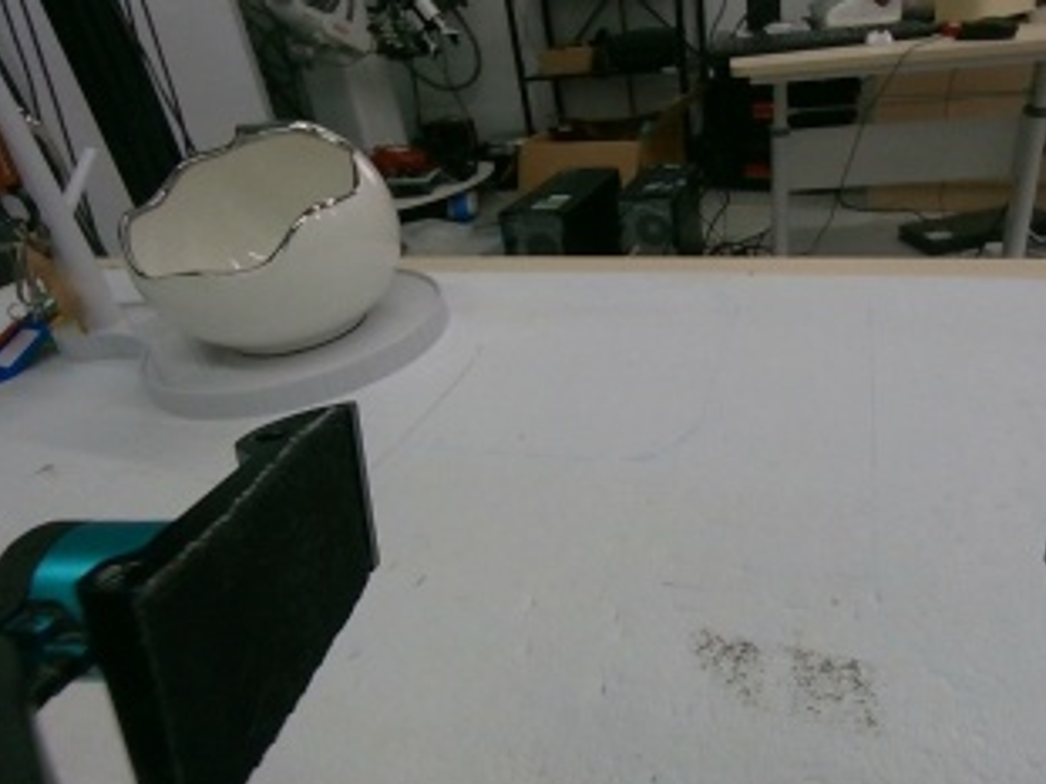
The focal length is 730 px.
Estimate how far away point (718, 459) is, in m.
0.29
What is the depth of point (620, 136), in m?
2.73
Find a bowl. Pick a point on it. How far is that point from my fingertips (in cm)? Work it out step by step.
Where the fingertips would meet: pixel (690, 445), depth ≈ 11.2 cm
Bowl: pixel (230, 243), depth ≈ 42.4 cm
Forward = object depth - fingertip depth = 42.4 - 11.2 = 31.2 cm
Right of the fingertips ≈ -24.3 cm
Down from the fingertips ≈ -9.9 cm
Distance = sqrt(forward^2 + right^2 + down^2) = sqrt(31.2^2 + (-24.3)^2 + (-9.9)^2) = 40.8 cm
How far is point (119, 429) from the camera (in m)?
0.37
